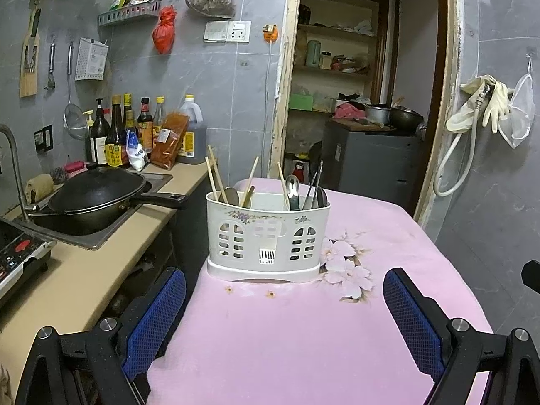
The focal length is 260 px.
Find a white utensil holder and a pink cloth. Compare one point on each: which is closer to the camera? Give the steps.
White utensil holder: pixel (265, 241), depth ≈ 36.5 cm
Pink cloth: pixel (265, 370), depth ≈ 24.7 cm
Depths: 24.7 < 36.5
Closer: pink cloth
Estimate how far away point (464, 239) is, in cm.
89.1
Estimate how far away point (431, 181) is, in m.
1.015
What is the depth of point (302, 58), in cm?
195.8
